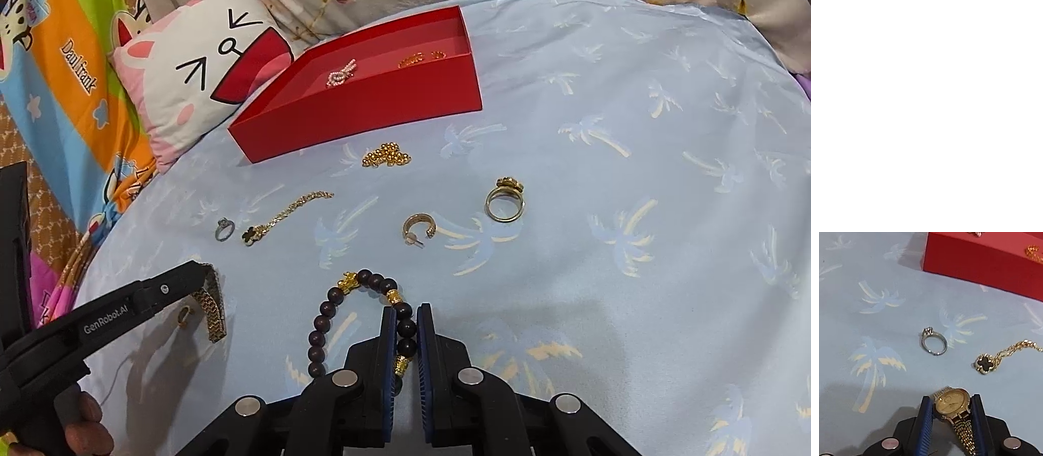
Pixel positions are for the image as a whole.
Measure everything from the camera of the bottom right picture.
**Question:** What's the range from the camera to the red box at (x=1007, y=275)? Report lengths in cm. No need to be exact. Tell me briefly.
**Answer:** Looking through the camera, the red box at (x=1007, y=275) is about 23 cm away.

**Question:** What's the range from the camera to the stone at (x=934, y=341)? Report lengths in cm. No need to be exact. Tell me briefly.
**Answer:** Looking through the camera, the stone at (x=934, y=341) is about 18 cm away.

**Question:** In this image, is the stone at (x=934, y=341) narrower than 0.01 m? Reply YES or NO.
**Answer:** NO

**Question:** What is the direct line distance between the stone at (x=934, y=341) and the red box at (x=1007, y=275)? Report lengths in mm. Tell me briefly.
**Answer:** As the crow flies, the stone at (x=934, y=341) to the red box at (x=1007, y=275) is 116 mm.

